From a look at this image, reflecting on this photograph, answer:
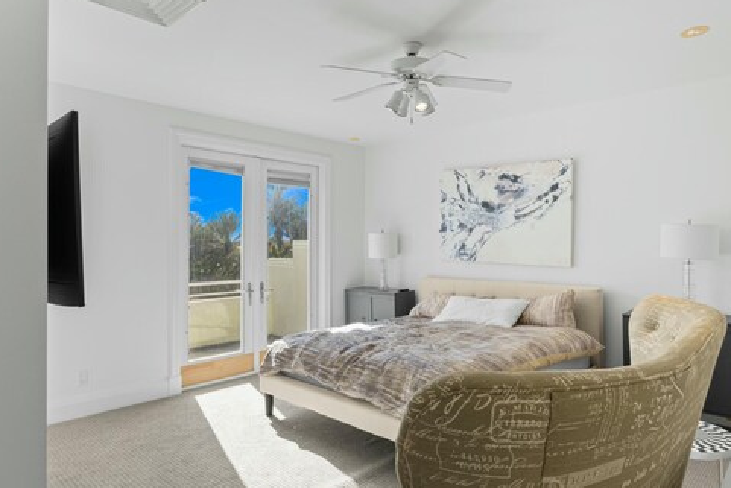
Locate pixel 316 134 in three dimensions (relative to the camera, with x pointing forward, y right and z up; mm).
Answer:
(5392, -536, 1230)

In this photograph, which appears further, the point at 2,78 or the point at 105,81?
the point at 105,81

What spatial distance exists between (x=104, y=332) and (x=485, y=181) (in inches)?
146

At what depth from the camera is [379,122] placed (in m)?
4.80

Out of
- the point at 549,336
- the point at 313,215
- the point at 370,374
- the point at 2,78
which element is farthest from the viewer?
the point at 313,215

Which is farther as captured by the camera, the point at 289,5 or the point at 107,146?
the point at 107,146

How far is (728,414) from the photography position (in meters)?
3.08

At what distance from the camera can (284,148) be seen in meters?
5.24

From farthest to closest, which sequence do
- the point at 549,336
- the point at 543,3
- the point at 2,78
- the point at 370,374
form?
1. the point at 549,336
2. the point at 370,374
3. the point at 543,3
4. the point at 2,78

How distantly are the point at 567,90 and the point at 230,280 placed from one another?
3.59 m

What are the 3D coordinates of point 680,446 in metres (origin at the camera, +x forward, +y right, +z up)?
(0.84, 0.57, -0.37)

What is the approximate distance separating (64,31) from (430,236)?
3.74 metres

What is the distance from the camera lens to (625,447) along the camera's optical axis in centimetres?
70

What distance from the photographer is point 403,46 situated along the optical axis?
2.91m

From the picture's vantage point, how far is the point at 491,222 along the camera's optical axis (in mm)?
4780

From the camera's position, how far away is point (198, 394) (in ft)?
14.6

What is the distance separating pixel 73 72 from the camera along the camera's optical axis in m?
3.51

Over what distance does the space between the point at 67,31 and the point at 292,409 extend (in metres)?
3.05

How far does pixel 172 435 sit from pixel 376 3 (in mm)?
3163

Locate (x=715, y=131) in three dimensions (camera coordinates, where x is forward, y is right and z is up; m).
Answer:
(3.44, 2.62, 0.84)

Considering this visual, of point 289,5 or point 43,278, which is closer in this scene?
point 43,278

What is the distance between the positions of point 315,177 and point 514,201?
2.33 meters

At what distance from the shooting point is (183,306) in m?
4.52
